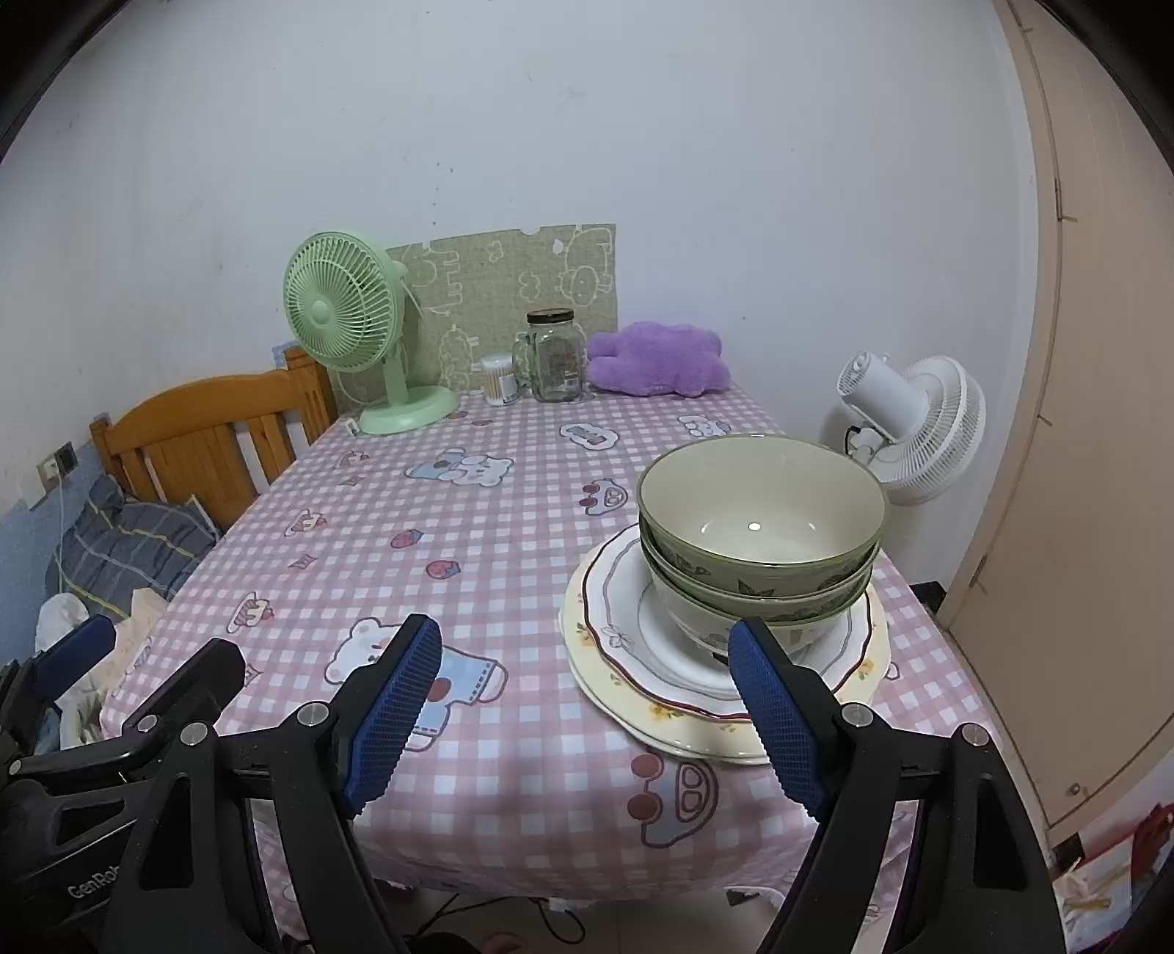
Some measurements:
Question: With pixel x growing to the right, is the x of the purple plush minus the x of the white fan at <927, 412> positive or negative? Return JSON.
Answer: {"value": "negative"}

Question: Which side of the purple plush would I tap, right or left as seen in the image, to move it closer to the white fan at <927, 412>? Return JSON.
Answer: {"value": "left"}

